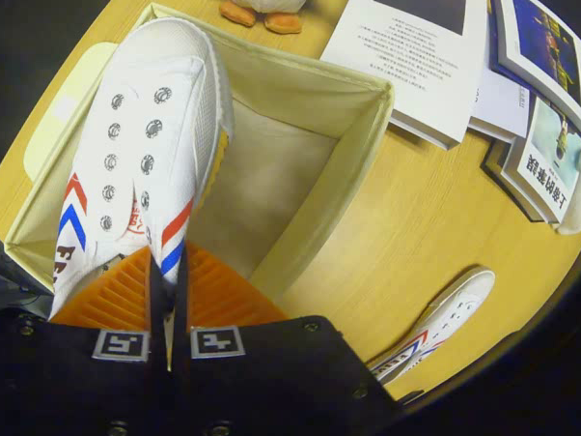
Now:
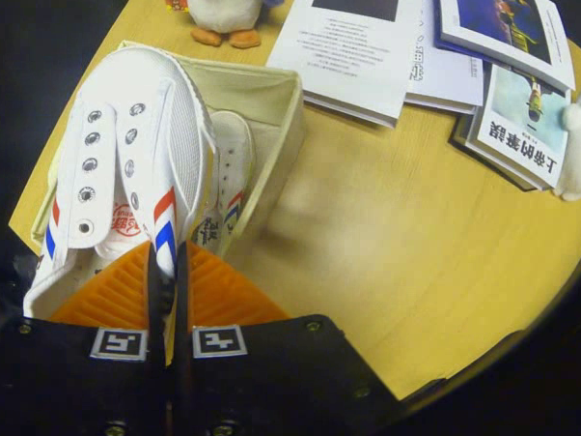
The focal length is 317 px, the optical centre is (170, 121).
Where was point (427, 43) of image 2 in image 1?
[484, 64]
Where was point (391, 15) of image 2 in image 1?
[458, 28]
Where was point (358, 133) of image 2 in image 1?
[401, 148]
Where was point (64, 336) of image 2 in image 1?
on the gripper
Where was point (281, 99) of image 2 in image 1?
[357, 106]
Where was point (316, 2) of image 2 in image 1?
out of view
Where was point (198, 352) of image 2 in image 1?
on the gripper
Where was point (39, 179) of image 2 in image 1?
[16, 163]
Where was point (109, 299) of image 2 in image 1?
on the gripper
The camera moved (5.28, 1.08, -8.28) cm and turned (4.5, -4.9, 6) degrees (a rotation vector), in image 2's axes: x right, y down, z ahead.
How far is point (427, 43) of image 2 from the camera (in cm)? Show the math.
Same point in image 1: (484, 64)
Lens distortion: too large to triangulate
Estimated depth ~ 27.7 cm
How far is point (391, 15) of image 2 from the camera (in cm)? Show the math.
Same point in image 1: (458, 28)
Lens distortion: too large to triangulate
Estimated depth ~ 28.5 cm
